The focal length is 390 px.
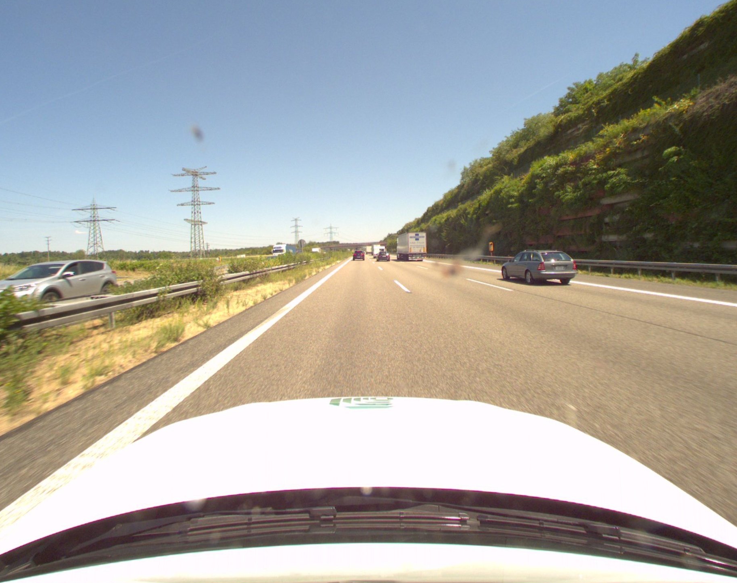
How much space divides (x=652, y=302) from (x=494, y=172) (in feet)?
193

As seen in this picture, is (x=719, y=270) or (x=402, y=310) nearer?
(x=402, y=310)

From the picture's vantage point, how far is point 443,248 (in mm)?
75053

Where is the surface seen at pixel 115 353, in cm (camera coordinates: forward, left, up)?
(590, 382, -90)

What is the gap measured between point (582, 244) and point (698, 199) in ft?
32.3

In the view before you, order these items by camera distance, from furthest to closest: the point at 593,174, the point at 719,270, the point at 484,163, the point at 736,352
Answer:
the point at 484,163
the point at 593,174
the point at 719,270
the point at 736,352

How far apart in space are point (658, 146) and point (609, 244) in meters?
6.17

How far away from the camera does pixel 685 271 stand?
18.3 meters

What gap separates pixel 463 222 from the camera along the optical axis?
60.4 meters

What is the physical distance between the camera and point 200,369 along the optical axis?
17.2 feet

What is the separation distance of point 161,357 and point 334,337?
2.75 meters

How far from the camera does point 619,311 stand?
9502mm

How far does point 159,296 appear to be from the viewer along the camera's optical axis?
8.92 m

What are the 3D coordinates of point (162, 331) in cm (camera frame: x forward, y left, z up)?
(675, 357, -66)

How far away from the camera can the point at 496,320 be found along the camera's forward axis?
8466 millimetres

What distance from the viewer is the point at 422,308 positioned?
1046 cm

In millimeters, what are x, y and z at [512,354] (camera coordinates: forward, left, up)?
(5867, -2052, -866)

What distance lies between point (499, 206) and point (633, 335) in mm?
41341

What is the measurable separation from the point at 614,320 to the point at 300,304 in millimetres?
7775

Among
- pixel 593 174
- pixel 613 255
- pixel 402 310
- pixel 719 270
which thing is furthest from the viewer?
pixel 593 174

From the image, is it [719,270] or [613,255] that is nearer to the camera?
[719,270]

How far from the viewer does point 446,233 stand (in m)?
70.7

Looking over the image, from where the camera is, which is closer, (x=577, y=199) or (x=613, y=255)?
(x=613, y=255)
